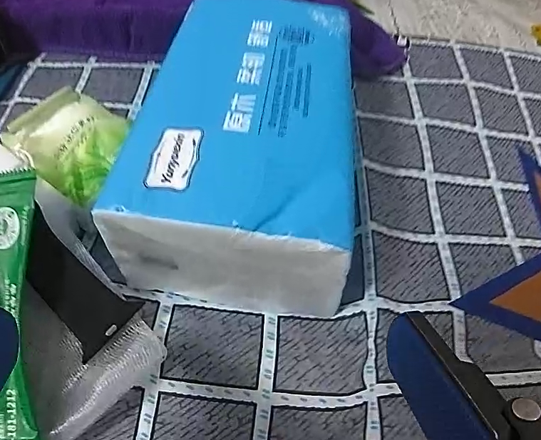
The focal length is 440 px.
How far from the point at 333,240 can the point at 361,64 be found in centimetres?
16.8

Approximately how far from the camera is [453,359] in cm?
8.6

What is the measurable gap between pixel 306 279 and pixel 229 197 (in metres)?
0.040

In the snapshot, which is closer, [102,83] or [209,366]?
[209,366]

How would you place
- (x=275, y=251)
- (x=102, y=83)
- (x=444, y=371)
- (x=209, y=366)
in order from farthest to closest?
(x=102, y=83) → (x=209, y=366) → (x=275, y=251) → (x=444, y=371)

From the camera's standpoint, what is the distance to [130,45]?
10.31 inches

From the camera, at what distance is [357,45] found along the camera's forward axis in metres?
0.265

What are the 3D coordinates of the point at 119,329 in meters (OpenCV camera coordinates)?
(-0.056, 0.042, 0.155)

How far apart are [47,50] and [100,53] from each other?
0.045m

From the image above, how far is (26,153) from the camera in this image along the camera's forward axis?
0.594ft

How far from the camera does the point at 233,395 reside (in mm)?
157

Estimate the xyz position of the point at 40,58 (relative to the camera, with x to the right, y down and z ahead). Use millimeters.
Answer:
(-161, -114, 266)

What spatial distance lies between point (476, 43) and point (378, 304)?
9.04 inches

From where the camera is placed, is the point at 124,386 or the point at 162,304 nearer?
the point at 124,386

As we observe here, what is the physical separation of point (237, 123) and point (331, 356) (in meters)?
0.096

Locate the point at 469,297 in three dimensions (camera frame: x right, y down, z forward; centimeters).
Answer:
(9.0, 3.5, 18.0)

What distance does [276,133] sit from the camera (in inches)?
6.10

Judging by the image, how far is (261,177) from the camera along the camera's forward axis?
0.475 feet

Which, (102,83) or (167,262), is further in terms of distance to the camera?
(102,83)

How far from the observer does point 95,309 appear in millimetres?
154

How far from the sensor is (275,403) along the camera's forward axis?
0.511 ft

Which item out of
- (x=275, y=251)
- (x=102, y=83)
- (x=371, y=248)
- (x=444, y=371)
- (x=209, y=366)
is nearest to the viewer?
(x=444, y=371)

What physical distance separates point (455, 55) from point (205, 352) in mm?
256
